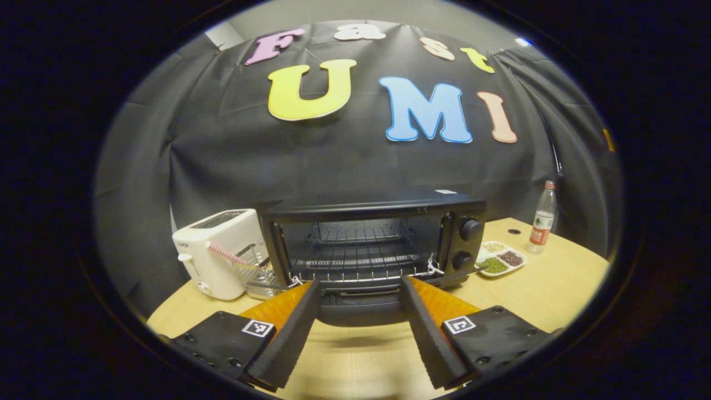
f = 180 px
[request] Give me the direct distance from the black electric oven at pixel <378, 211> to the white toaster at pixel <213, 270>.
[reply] It comes to 33.4 centimetres.
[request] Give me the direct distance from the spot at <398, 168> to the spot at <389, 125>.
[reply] It comes to 17.6 centimetres.
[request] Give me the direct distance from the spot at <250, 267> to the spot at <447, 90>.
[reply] It comes to 96.4 centimetres.
